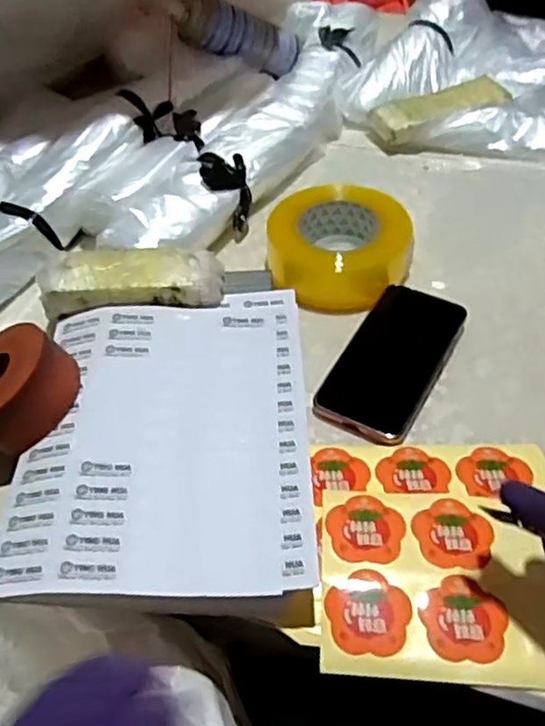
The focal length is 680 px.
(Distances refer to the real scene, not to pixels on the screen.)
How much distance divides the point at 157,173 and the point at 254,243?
12.5 cm

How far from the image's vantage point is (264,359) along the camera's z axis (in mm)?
557

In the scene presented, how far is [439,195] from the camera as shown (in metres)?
0.77

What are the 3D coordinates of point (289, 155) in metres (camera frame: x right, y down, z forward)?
(0.019, -0.236, 0.773)

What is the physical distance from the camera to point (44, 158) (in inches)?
28.44

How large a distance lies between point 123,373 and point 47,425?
71 mm

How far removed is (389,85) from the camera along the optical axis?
852 millimetres

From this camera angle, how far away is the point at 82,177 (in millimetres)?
704

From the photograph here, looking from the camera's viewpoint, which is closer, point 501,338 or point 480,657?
point 480,657

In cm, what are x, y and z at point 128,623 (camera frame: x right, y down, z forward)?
(-10.1, 18.2, 47.6)

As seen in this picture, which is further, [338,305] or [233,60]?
[233,60]

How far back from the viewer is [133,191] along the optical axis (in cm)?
68.2

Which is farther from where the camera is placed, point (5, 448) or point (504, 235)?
point (504, 235)

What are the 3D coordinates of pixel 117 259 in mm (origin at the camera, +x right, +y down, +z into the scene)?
(-140, -93, 606)

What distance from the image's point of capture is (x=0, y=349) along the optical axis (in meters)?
0.53

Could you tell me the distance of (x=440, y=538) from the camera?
48.1cm

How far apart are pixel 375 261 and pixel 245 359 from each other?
17.6cm

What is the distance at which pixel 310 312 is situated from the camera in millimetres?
644

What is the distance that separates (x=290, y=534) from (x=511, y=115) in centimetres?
59.6

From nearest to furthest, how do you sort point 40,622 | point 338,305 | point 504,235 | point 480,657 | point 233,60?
point 480,657, point 40,622, point 338,305, point 504,235, point 233,60

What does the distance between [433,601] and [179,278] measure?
1.062 ft

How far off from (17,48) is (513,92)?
601 millimetres

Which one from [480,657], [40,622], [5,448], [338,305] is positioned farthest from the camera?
[338,305]
